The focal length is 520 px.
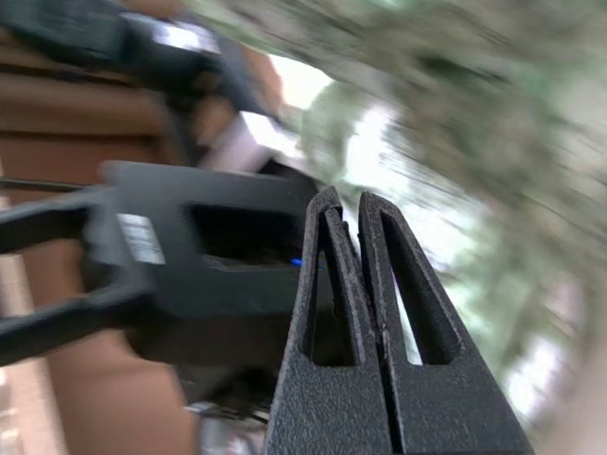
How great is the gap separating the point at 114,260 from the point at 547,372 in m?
0.295

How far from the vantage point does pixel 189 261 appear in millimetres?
368

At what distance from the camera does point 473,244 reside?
0.384 m

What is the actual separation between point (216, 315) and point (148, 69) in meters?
0.391

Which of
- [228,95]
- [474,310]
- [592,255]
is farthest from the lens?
[228,95]

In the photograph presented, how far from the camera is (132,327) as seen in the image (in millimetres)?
337

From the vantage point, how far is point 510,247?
362 mm

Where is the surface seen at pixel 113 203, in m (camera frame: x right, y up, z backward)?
(-0.131, 0.016, -0.358)

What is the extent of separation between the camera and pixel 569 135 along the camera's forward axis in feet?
1.046

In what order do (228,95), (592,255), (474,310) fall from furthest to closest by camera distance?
(228,95) → (474,310) → (592,255)

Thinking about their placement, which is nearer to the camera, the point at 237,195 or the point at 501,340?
the point at 501,340

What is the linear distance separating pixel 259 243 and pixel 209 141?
0.741ft

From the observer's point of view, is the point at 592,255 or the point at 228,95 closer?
the point at 592,255

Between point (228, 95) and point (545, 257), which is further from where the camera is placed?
point (228, 95)

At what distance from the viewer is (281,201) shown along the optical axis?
1.629 ft

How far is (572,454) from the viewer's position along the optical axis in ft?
1.160

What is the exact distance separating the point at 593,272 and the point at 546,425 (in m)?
0.109

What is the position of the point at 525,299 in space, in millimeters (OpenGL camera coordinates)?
(154, -51, -353)

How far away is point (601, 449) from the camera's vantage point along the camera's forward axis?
1.113 feet

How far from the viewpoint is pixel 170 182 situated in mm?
410

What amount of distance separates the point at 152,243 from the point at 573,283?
0.281m

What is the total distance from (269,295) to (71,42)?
0.387 metres

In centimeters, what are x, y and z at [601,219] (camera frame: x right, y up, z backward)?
(18.6, 0.5, -31.3)
